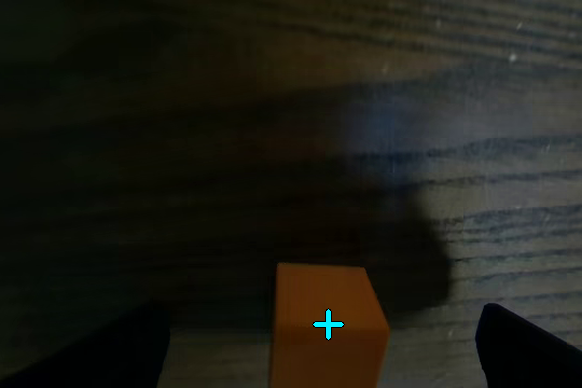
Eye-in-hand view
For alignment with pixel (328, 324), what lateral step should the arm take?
right 0.2 centimetres

